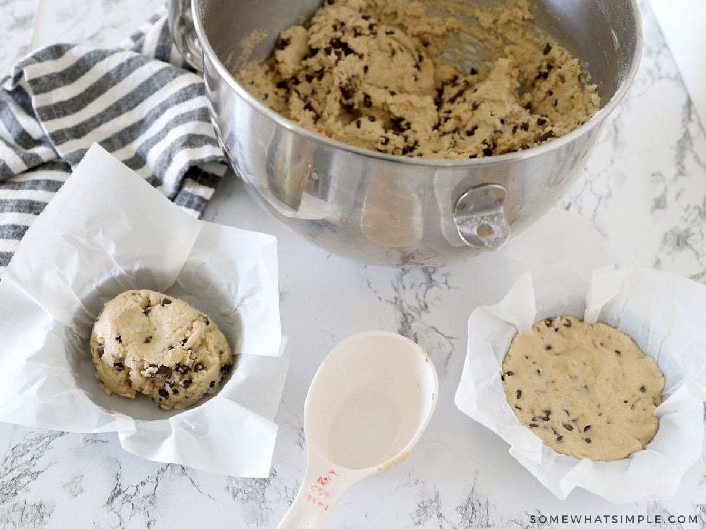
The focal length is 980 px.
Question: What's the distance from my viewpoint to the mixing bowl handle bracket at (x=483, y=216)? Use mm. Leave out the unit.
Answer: 490

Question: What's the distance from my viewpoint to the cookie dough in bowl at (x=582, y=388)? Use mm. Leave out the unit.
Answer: 542

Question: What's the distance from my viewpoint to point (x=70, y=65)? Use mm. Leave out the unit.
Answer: 638

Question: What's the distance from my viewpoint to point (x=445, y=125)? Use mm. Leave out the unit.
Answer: 604

